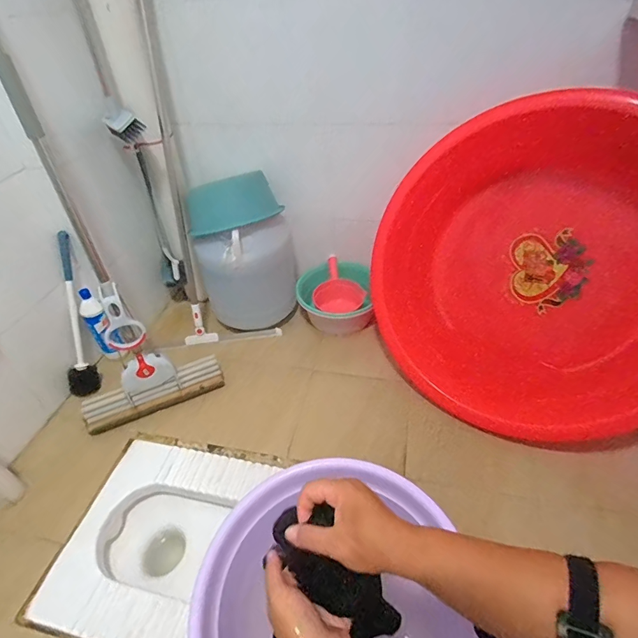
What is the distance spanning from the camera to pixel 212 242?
1.229m

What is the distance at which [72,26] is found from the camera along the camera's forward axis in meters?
0.924

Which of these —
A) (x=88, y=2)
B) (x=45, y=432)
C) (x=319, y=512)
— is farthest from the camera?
(x=45, y=432)

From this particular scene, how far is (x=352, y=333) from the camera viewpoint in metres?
1.308

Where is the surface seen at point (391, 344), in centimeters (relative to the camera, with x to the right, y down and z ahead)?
(20.4, 7.3, 113.6)

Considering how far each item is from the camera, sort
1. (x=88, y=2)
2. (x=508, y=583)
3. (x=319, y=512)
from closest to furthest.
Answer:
(x=508, y=583) → (x=319, y=512) → (x=88, y=2)

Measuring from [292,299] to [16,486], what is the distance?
905 mm

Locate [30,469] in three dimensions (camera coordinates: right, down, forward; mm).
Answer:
(-786, 409, 1084)

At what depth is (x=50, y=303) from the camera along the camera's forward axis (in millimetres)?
1173

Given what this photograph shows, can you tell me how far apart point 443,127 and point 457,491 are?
4.079 feet

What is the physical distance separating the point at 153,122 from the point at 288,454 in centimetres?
98.0

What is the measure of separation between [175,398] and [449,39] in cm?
130.7

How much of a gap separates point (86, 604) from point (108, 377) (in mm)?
620

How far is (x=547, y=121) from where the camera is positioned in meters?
0.869

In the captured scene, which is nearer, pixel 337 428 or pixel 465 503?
pixel 465 503

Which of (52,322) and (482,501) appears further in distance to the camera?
(52,322)

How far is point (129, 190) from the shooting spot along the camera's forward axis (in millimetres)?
1211

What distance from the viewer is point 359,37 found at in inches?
44.93

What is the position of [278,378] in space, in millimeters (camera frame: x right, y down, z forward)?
(-124, 180, 1208)

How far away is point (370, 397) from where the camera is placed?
112.1 cm

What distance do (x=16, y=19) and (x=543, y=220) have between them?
4.460ft

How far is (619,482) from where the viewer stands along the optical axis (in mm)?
917
